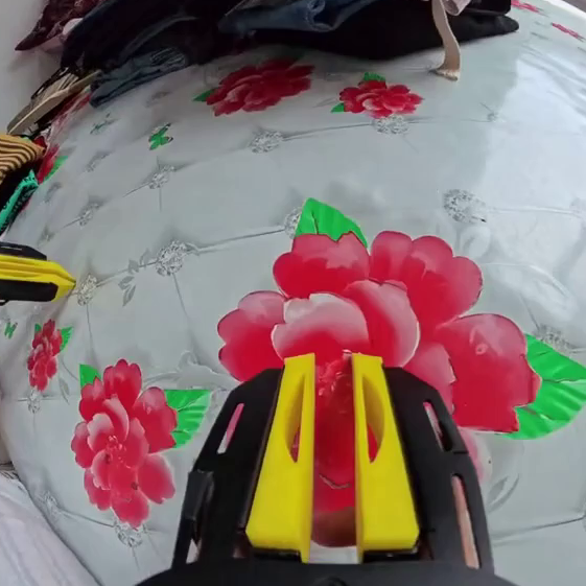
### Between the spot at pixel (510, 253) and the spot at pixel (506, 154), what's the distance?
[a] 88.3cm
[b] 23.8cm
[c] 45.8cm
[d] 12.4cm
d

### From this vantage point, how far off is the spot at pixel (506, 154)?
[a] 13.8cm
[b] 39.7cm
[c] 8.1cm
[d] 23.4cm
d

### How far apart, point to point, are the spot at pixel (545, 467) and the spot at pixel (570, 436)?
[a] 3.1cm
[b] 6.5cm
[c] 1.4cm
a

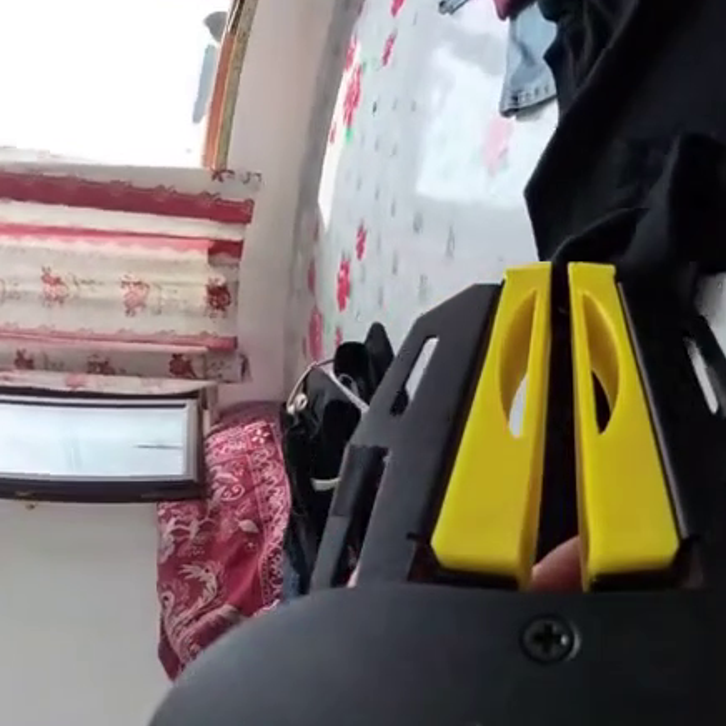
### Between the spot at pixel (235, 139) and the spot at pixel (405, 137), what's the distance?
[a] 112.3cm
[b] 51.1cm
a

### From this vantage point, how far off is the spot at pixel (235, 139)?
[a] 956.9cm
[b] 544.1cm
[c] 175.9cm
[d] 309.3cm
c

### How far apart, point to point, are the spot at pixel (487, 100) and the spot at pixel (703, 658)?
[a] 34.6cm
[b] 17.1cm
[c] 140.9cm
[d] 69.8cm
d

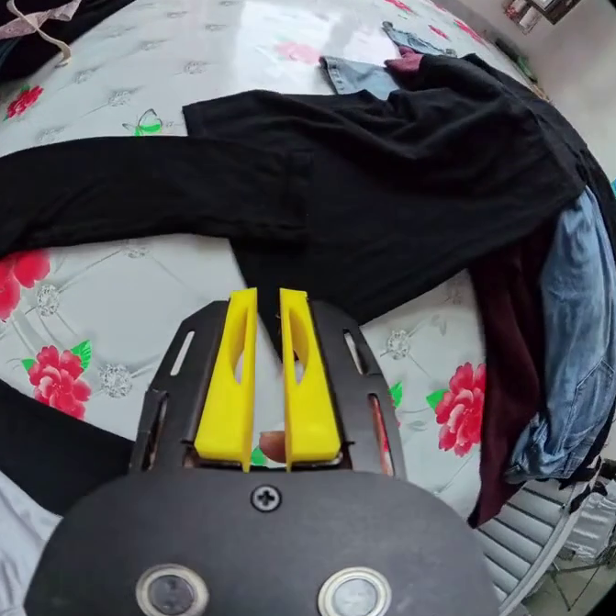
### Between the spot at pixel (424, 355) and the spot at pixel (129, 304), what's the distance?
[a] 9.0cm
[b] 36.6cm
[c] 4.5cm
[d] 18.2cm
b

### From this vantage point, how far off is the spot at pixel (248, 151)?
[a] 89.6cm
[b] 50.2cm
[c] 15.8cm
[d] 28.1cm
d

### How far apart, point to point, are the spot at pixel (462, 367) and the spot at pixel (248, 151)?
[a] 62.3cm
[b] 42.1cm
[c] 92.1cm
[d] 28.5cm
b

